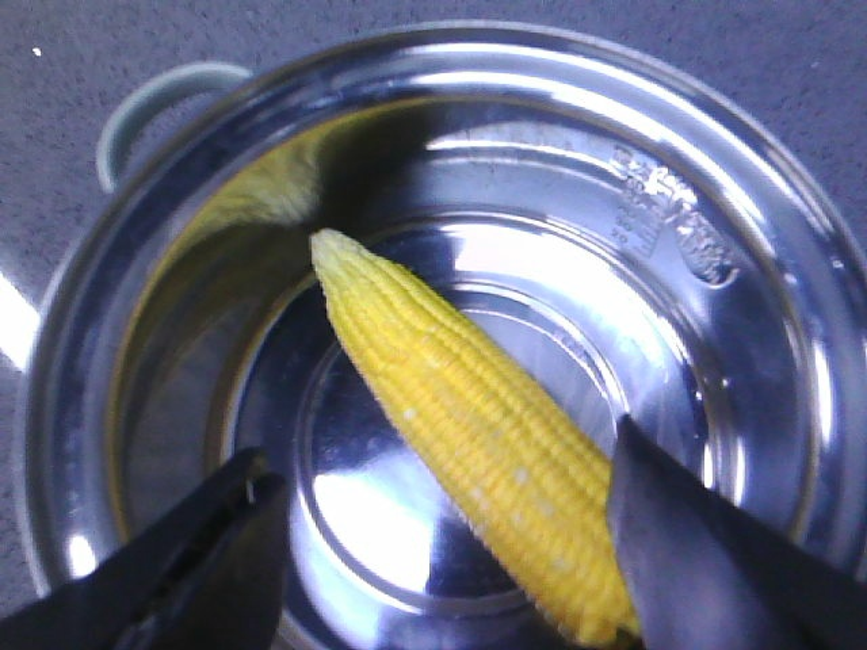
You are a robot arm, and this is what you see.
Input: What forward advance puts the fingertips level with the pot located at (759, 176) in centimetres?
Output: ~9.9 centimetres.
Input: What's the approach distance from the fingertips to the yellow corn located at (461, 405) in centimetres?
Output: ~9.7 centimetres.
Input: Tell me whether the pot located at (759, 176) sits left of the fingers. (yes/no)
Output: No.
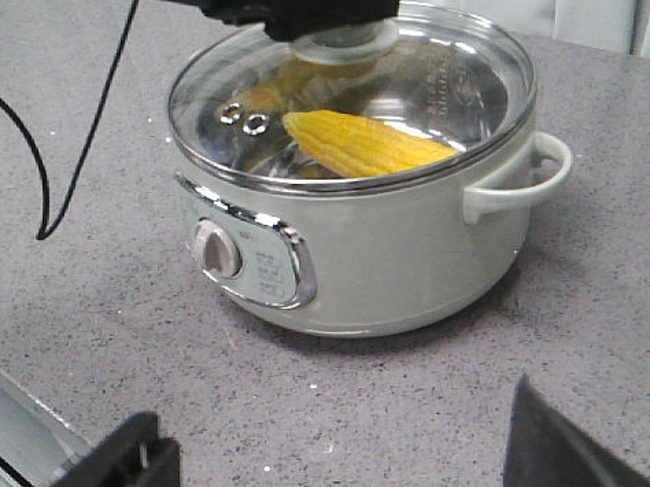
Input: What forward advance puts the fingertips level with the yellow corn located at (364, 141) in centimetres?
Output: ~37.7 centimetres.
Input: Tell me whether the yellow corn located at (364, 141) sits left of the fingers. (yes/no)
Output: No.
